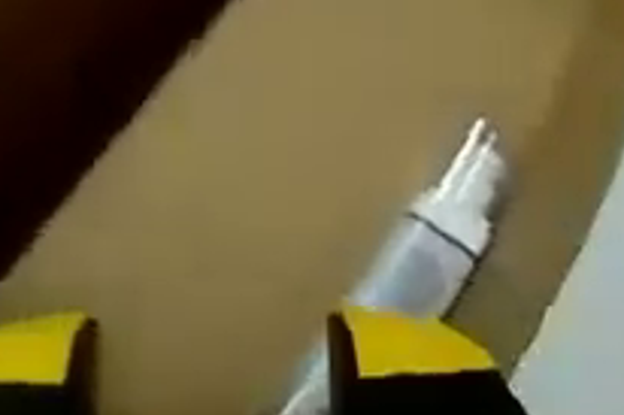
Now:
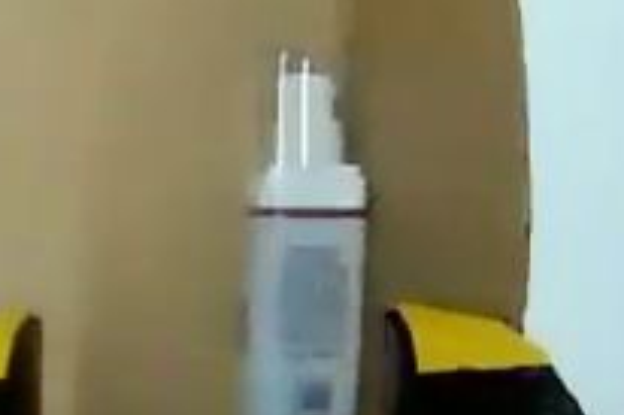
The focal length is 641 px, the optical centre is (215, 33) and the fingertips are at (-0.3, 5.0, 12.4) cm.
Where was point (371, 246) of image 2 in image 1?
[468, 282]
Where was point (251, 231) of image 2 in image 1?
[398, 225]
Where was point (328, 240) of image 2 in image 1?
[442, 259]
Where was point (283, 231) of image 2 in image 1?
[416, 234]
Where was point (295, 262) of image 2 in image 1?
[412, 258]
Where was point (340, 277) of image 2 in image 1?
[436, 288]
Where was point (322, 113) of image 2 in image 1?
[485, 179]
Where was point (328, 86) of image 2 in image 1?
[499, 165]
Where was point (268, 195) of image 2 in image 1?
[422, 207]
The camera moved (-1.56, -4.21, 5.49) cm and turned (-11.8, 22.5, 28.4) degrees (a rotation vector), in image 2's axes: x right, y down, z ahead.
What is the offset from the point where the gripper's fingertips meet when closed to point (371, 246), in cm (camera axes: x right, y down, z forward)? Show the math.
Match in image 1: (468, 282)
Lens distortion: large, but it mostly cancels out here
Without the rotation = (468, 282) rotated by (11.8, -22.5, -28.4) degrees = (254, 56)
Shift in y = 56 - 246 = -190 px
Pixels from centre = 56 - 33 = 23 px
Depth = (focal length · move down - pixels from centre · move ahead) / shift = (641 · (-4.21) - 23 · 5.49) / (-190) = (-2698.61 - 126.27) / (-190) = -2824.88 / (-190) = 14.9 cm
Right of the camera ≈ 3.9 cm
Down from the camera ≈ 5.3 cm
From the fingertips = (right, down, depth) - fingertips = (3.9, 5.3, 14.9) - (-0.3, 5.0, 12.4) = (4.2, 0.3, 2.5) cm
Between the fingers? no
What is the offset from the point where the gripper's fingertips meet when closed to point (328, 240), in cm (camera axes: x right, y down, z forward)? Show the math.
Match in image 1: (442, 259)
Lens distortion: large, but it mostly cancels out here
Without the rotation = (442, 259) rotated by (11.8, -22.5, -28.4) degrees = (227, 50)
Shift in y = 50 - 240 = -190 px
Pixels from centre = 50 - 33 = 17 px
Depth = (focal length · move down - pixels from centre · move ahead) / shift = (641 · (-4.21) - 17 · 5.49) / (-190) = (-2698.61 - 93.33) / (-190) = -2791.94 / (-190) = 14.7 cm
Right of the camera ≈ 2.7 cm
Down from the camera ≈ 5.0 cm
From the fingertips = (right, down, depth) - fingertips = (2.7, 5.0, 14.7) - (-0.3, 5.0, 12.4) = (3.0, 0.0, 2.3) cm
Between the fingers? no
